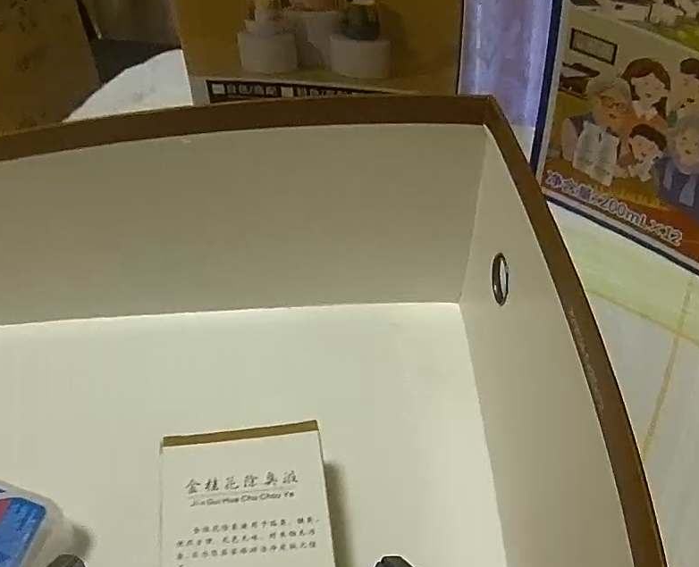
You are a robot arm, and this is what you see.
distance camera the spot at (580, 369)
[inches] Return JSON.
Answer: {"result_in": 7.0}
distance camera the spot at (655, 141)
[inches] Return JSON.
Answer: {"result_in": 12.9}
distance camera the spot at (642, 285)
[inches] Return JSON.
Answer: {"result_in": 13.8}
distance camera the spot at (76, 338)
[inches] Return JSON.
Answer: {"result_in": 12.4}
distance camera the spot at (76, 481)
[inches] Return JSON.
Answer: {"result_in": 10.2}
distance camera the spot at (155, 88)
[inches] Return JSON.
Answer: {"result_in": 19.4}
